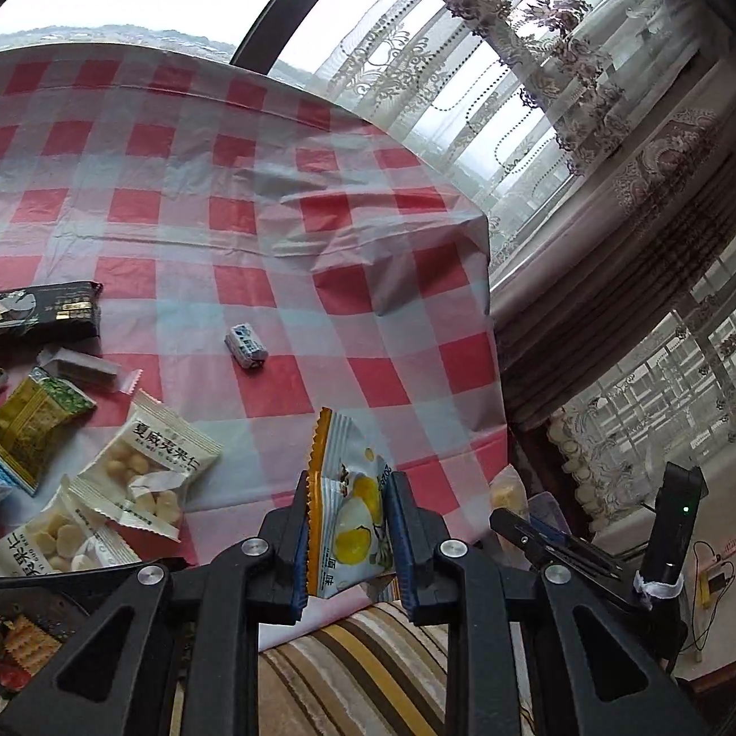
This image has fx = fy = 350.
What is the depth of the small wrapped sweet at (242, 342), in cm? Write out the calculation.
Actual size ≈ 3.8 cm
Endpoints: (232, 326), (259, 368)
Size in the image = √((259 − 232)² + (368 − 326)²) = 50 px
Distance = focal length × actual size ÷ size in the image = 350 × 3.8 ÷ 50 = 26.6 cm
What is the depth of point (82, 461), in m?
0.151
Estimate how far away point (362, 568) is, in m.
0.096
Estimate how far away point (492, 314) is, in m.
1.078
